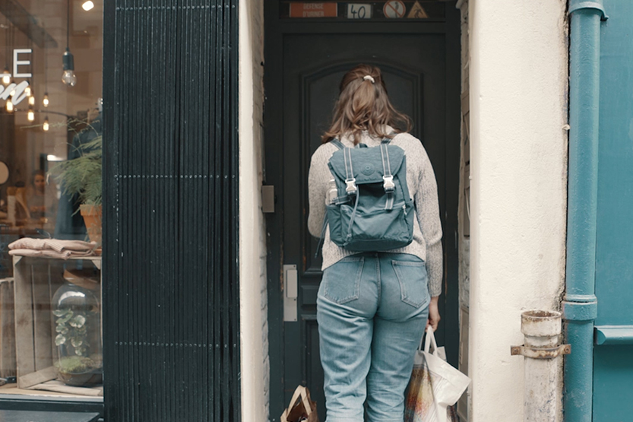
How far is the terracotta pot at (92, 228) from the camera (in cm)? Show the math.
Opposite edges: (100, 204), (100, 246)
Real span ≈ 20.8 cm
Span in the image = 246 − 204 = 42 px
Focal length ≈ 550 px
Depth = focal length × real span / span in the image = 550 × 20.8 / 42 = 272.4 cm
